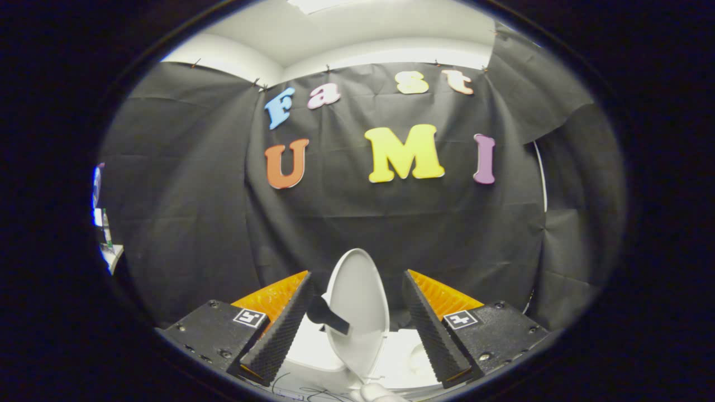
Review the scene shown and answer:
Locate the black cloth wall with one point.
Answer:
(184, 223)

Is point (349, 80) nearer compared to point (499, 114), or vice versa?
point (499, 114)

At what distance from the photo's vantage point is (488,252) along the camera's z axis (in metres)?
0.818

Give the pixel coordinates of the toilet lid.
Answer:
(357, 301)

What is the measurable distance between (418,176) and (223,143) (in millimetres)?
1189

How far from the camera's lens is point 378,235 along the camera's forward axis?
955 mm

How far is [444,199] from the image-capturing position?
0.860 metres

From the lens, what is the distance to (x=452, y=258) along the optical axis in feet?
2.888

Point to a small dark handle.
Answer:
[325,315]

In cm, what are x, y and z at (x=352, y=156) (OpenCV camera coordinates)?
(-5.6, -29.0, 94.2)

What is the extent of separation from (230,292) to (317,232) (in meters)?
0.803

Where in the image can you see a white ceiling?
[357, 33]

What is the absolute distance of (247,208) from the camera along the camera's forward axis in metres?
1.035

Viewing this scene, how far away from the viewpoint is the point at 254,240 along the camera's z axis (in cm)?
105.0

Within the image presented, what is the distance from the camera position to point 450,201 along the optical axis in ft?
2.803

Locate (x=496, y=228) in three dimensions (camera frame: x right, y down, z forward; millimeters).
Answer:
(753, 159, 797)

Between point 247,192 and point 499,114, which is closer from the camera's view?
point 499,114

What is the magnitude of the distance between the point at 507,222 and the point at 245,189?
5.419 ft

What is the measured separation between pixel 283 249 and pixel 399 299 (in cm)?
82.5

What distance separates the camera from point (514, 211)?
0.740 metres
